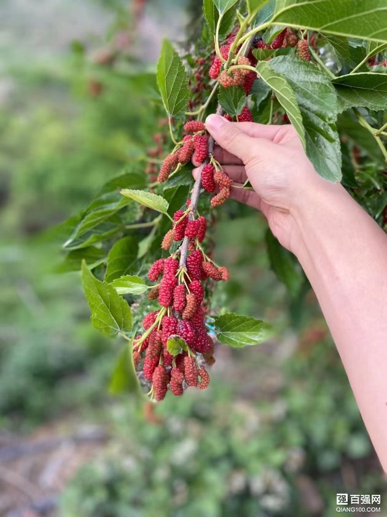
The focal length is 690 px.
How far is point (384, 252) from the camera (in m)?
0.536
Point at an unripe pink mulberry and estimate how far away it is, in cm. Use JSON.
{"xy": [160, 382], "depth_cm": 47.6}
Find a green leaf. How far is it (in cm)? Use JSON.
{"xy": [315, 112], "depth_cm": 47.0}
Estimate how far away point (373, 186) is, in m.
0.610
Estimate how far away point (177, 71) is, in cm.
51.3
